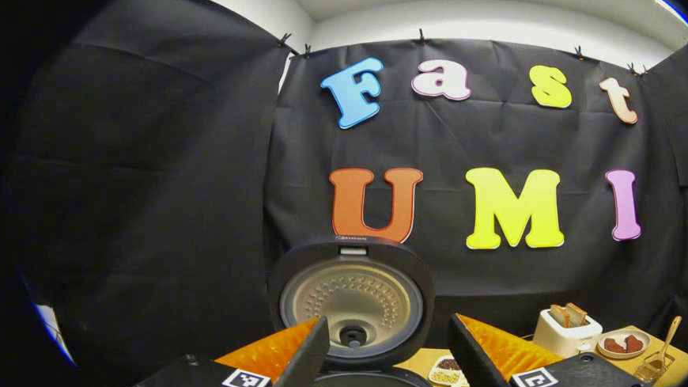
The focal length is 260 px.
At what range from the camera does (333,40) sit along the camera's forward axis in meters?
1.183

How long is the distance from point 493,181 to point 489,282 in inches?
14.25

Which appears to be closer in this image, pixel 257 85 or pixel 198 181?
pixel 198 181

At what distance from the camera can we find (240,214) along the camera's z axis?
861 millimetres

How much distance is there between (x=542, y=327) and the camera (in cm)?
38.7

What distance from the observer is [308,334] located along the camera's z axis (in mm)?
120

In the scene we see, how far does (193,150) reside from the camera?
725 millimetres

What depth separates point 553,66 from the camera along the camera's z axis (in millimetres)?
634

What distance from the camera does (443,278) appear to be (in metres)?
0.690

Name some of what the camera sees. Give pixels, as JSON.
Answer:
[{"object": "wire chopstick holder", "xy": [652, 369]}, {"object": "wooden spoon", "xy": [670, 335]}]

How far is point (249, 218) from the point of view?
0.892 metres

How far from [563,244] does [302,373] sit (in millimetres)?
819

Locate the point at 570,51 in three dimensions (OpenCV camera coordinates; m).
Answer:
(0.945, -0.785, 0.602)

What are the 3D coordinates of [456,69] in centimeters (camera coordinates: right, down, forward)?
(40.5, -56.2, 80.2)

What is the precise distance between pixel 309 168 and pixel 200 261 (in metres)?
0.540

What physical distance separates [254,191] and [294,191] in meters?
0.159

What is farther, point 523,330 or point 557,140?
point 557,140

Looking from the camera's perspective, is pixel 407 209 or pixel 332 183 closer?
pixel 407 209
